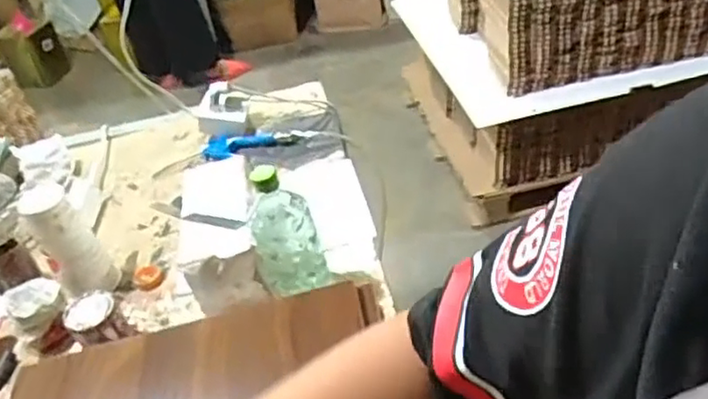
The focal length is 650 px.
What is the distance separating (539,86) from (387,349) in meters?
1.802

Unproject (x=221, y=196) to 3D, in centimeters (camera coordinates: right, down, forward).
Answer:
(-19.6, -0.4, 96.3)

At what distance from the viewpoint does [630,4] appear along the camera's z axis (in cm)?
200.0

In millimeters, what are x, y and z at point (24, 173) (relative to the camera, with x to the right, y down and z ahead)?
(-635, -51, 1257)

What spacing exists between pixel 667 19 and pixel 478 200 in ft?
2.665

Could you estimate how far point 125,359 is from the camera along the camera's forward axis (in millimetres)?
610

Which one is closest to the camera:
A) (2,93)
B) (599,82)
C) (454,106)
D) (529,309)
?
(529,309)

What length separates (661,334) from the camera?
0.633 ft

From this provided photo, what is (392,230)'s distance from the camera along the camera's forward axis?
2.361 metres

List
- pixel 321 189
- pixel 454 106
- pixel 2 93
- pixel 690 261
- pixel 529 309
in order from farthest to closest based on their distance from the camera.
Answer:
1. pixel 454 106
2. pixel 2 93
3. pixel 321 189
4. pixel 529 309
5. pixel 690 261

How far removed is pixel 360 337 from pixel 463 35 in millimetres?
2319

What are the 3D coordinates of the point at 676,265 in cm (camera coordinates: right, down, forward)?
(9.2, 1.9, 18.5)

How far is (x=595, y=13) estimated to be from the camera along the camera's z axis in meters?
1.992

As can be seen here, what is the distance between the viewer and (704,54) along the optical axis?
7.041 feet

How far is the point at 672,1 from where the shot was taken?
2013 millimetres

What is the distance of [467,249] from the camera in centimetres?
207.5

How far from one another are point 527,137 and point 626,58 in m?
0.413

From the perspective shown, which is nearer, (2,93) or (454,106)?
(2,93)

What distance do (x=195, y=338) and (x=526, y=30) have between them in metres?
1.610

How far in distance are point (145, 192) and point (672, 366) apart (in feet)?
3.630

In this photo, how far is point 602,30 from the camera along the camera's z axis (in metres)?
2.024

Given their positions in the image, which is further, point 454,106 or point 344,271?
point 454,106

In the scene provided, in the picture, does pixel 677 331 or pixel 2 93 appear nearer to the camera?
pixel 677 331
